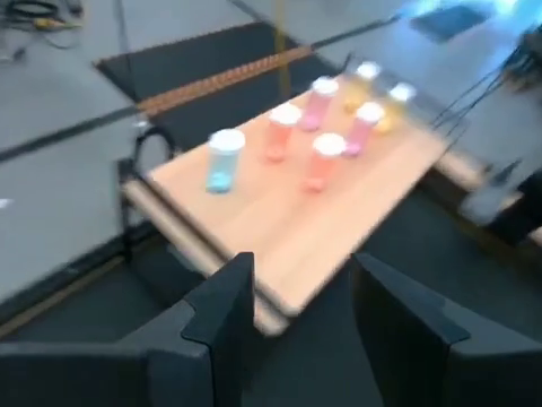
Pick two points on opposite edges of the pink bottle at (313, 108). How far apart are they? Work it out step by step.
Actual size ~ 6.9 cm
Endpoints: (303, 130), (329, 78)
Size in pixels = sqrt((329 - 303)**2 + (130 - 78)**2) = 58 px
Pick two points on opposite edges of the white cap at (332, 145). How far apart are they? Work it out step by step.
Actual size ~ 3.2 cm
Endpoints: (313, 145), (346, 145)
Size in pixels = 346 - 313 = 33 px
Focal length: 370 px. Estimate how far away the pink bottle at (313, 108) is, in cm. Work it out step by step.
Distance from the camera = focal length * actual size / size in pixels = 370 * 6.9 / 58 = 44.0 cm
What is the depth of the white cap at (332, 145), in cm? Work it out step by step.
Distance from the camera = focal length * actual size / size in pixels = 370 * 3.2 / 33 = 35.9 cm
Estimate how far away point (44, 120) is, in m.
1.734
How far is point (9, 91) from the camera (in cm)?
180.9
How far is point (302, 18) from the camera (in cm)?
300.3
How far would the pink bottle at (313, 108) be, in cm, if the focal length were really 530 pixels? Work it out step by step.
Distance from the camera = focal length * actual size / size in pixels = 530 * 6.9 / 58 = 63.1 cm
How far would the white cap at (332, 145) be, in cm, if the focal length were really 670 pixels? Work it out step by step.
Distance from the camera = focal length * actual size / size in pixels = 670 * 3.2 / 33 = 65.0 cm
